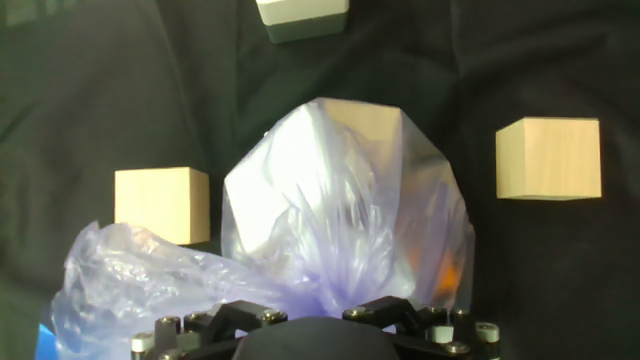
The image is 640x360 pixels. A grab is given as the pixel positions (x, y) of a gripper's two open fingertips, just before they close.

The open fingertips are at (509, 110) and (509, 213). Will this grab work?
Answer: Yes

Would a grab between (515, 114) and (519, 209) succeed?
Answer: Yes

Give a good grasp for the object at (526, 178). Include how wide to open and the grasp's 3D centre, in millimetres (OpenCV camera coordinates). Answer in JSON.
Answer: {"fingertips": [[536, 113], [546, 211]], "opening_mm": 84, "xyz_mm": [184, -12, 383]}

